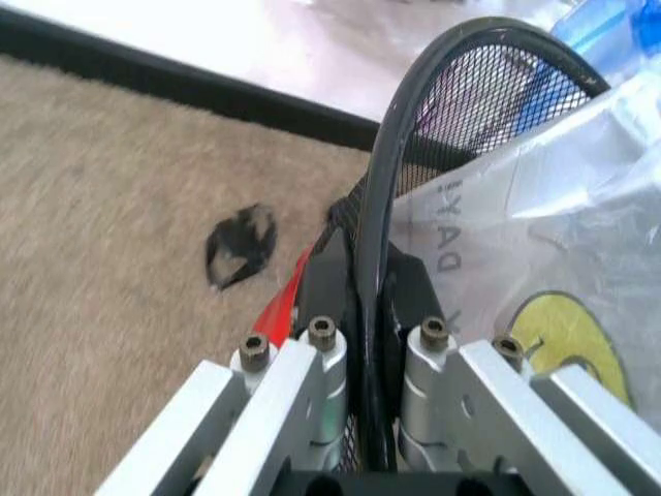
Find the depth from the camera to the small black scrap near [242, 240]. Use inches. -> About 15.7in
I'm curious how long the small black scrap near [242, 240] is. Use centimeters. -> About 9.0cm
